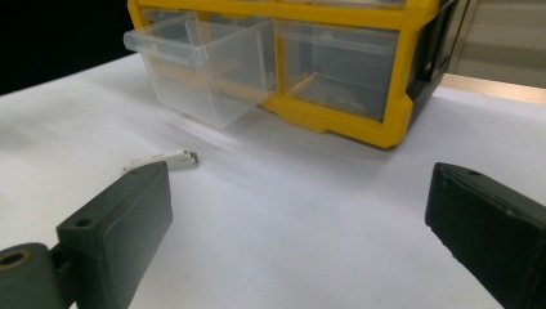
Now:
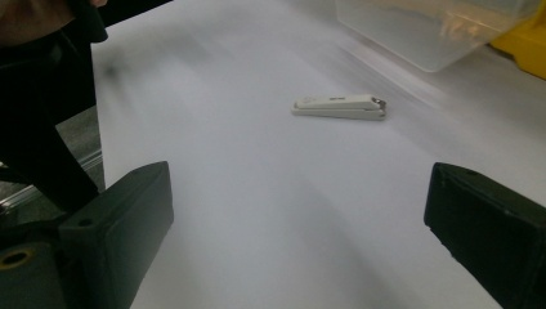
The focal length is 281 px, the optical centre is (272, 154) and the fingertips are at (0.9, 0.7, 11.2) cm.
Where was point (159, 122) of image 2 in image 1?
out of view
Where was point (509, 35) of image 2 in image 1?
[270, 101]
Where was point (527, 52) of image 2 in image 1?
[283, 110]
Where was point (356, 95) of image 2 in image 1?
[171, 151]
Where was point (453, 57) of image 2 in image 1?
[235, 115]
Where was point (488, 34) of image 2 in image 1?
[255, 100]
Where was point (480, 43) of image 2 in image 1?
[252, 105]
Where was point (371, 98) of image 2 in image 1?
[183, 151]
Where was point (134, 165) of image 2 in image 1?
out of view
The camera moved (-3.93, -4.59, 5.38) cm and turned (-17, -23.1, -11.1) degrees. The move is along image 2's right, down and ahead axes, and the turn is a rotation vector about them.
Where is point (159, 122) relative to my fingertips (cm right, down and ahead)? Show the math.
Same point in image 1: out of view, so can't triangulate
Estimated depth ≈ 26.0 cm
Right of the camera ≈ -10.6 cm
Down from the camera ≈ -2.9 cm
Offset = (right, down, depth) - fingertips = (-10.6, -2.9, 26.0) - (0.9, 0.7, 11.2) = (-11.5, -3.6, 14.8) cm
Would closing now pinch that exact spot? no
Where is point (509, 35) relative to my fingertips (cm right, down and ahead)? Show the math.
Same point in image 1: (270, 101)
Lens distortion: small
Corrected for the turn = (270, 101) rotated by (17, 23.1, 11.1) degrees = (419, 9)
Parallax in x = 419 - 509 = -90 px
Pixels from centre = 419 - 272 = 147 px
Depth = (focal length * move right - pixels from centre * move ahead) / parallax = (281 * (-3.93) - 147 * 5.38) / (-90) = (-1104.33 - 790.86) / (-90) = -1895.19 / (-90) = 21.1 cm
Right of the camera ≈ 18.0 cm
Down from the camera ≈ -9.0 cm
Offset = (right, down, depth) - fingertips = (18.0, -9.0, 21.1) - (0.9, 0.7, 11.2) = (17.1, -9.7, 9.9) cm
Would closing now pinch that exact spot? no
